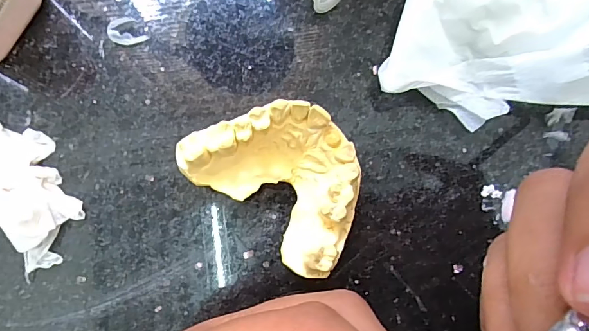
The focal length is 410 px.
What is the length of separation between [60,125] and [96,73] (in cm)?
2.7

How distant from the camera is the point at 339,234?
150 mm

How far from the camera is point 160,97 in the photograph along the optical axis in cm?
17.2

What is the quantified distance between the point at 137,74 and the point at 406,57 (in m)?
0.112

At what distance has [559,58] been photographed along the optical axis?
6.24 inches

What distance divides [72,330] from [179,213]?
62mm

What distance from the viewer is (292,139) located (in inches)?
6.11

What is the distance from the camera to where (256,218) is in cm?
16.6

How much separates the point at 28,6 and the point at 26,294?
11.8cm

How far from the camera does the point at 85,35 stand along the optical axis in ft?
0.573

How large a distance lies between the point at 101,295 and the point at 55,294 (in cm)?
1.9

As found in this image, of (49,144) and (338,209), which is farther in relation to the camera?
(49,144)

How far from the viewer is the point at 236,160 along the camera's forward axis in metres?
0.153

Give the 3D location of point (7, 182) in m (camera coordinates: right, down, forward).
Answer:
(-0.112, 0.007, 0.155)

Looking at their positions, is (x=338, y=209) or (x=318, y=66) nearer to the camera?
(x=338, y=209)

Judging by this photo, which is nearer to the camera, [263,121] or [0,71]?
[263,121]

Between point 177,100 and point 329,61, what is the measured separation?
0.067m

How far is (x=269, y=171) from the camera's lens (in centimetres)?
15.8

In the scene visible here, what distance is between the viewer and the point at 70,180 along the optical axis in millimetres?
166

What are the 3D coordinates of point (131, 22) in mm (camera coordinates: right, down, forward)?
(-71, -62, 175)

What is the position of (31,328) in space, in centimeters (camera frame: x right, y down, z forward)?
(-10.5, 6.5, 15.7)
